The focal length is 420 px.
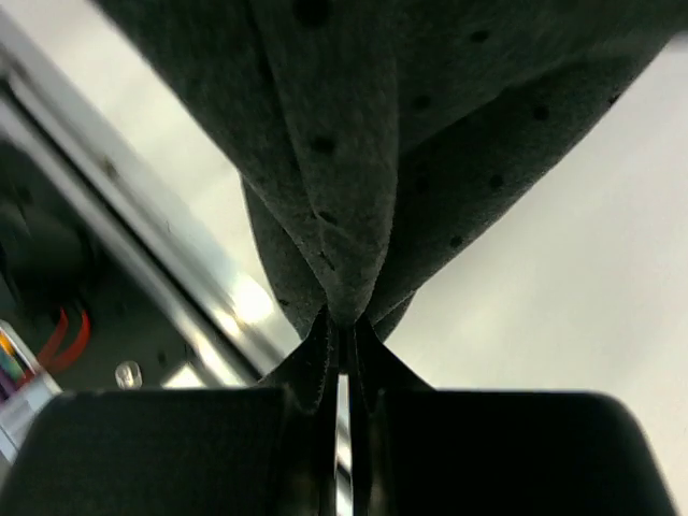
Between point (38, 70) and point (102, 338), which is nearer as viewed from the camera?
point (102, 338)

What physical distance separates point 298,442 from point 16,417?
28.8 centimetres

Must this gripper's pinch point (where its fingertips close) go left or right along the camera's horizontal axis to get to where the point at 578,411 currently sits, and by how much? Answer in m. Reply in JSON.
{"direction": "right", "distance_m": 0.020}

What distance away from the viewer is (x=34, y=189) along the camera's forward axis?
279 millimetres

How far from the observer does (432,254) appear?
0.127 m

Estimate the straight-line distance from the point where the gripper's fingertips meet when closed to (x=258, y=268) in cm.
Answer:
13.5

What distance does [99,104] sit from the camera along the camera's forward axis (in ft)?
0.975

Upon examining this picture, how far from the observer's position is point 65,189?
0.282 metres

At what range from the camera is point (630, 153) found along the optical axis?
29.0 cm

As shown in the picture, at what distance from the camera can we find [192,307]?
0.266m

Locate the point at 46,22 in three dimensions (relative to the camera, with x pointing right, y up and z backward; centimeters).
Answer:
(-22.7, 18.1, -31.3)

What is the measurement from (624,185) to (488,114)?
9.11 inches

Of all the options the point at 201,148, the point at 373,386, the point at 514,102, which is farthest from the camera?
the point at 201,148

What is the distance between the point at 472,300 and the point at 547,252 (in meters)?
0.061

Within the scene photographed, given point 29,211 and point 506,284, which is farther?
point 506,284

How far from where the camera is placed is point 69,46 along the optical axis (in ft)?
1.011

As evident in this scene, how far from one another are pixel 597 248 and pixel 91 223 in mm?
334

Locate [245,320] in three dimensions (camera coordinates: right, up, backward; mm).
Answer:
(-64, -36, -263)

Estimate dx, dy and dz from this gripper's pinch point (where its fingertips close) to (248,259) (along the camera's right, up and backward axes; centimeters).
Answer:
(-6.2, 2.1, -12.2)

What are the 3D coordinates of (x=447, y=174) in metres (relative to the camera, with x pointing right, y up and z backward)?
(0.028, 0.024, -0.117)

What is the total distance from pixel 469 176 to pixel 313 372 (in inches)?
2.72

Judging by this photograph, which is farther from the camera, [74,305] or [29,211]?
[74,305]

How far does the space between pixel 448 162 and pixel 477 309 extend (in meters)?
0.169

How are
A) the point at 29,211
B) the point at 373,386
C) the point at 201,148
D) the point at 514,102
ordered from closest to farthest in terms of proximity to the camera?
the point at 373,386 < the point at 514,102 < the point at 29,211 < the point at 201,148

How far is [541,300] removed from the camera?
0.874 feet

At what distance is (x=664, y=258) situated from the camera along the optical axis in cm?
27.3

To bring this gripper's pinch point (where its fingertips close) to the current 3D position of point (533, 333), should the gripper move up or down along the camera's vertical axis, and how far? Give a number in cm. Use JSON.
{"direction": "down", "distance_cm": 2.5}
